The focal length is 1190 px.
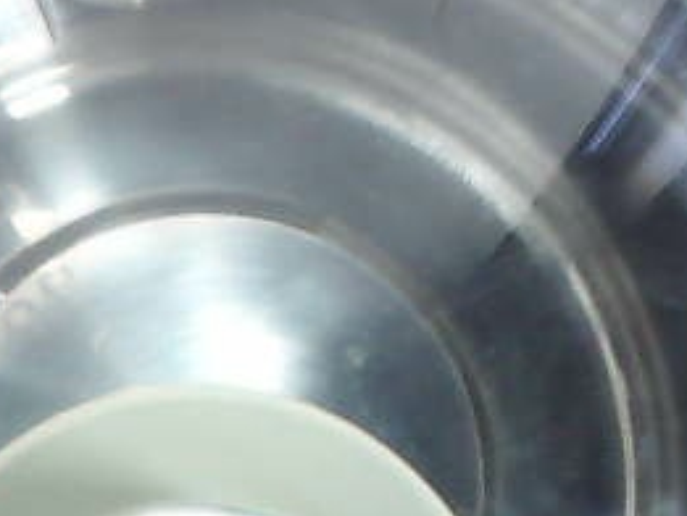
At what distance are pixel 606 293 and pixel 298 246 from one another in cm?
6.7

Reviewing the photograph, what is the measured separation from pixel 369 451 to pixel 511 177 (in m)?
0.137

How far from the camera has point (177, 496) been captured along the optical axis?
4.47 inches

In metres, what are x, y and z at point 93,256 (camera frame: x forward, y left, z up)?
(0.266, 0.056, 0.001)

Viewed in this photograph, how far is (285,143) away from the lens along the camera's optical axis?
25.9 centimetres

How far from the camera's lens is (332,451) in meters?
0.124

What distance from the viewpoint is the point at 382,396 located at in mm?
272

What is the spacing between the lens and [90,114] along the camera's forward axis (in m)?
0.242

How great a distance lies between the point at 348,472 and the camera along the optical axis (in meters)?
0.123

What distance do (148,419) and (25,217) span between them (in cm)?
14.3

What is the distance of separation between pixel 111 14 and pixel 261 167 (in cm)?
5.6

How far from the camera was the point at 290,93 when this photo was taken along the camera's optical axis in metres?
0.250

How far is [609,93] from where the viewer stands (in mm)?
216

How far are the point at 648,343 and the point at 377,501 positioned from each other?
0.137 metres

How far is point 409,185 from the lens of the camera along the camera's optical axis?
26.2cm

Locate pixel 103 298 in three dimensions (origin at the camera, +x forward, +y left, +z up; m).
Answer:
(0.267, 0.054, -0.009)

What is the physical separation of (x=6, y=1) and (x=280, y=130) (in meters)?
0.070

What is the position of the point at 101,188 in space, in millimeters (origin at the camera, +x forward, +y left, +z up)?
(259, 53, 15)
